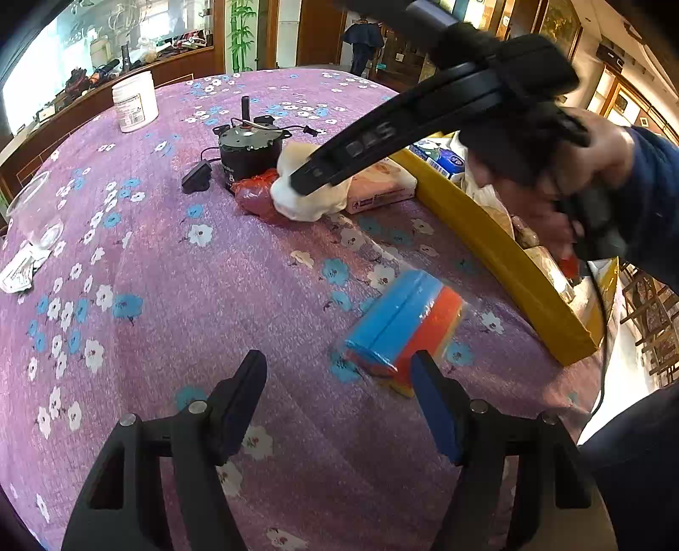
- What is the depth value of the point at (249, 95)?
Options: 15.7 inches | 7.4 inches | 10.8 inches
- 15.7 inches
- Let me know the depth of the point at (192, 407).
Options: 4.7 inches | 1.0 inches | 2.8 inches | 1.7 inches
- 2.8 inches
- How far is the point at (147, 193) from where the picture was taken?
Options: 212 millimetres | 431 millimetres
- 212 millimetres
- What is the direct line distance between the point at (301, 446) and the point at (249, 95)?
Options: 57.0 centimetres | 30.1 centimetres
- 57.0 centimetres
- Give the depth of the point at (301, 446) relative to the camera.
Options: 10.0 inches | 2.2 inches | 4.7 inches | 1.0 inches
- 4.7 inches
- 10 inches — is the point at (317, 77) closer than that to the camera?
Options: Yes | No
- No
